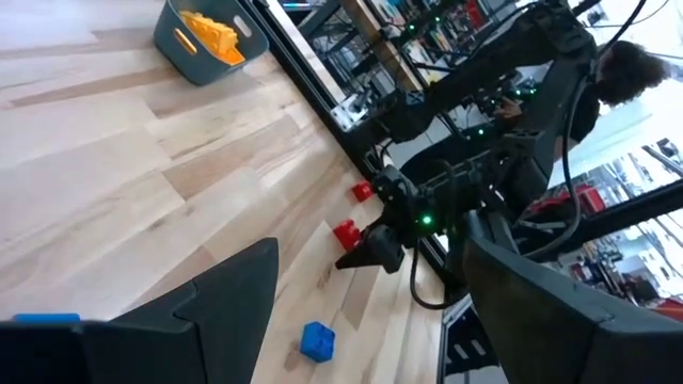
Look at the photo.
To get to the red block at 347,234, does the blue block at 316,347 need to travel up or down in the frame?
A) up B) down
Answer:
A)
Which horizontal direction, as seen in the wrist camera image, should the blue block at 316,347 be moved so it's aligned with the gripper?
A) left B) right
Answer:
B)
